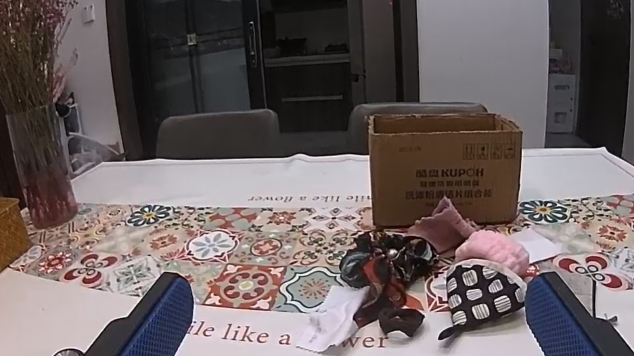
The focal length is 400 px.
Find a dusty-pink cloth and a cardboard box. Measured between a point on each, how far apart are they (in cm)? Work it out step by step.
Dusty-pink cloth: pixel (493, 245), depth ≈ 46.2 cm
Cardboard box: pixel (423, 156), depth ≈ 57.9 cm
Difference in the image plane ≈ 12.8 cm
Depth difference = 57.9 − 46.2 = 11.7 cm
Straight-line distance = √(difference in the image plane² + depth difference²) = √(12.8² + 11.7²) = 17.3 cm
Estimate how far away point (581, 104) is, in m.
3.424
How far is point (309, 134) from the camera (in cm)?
375.3
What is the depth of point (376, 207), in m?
0.609
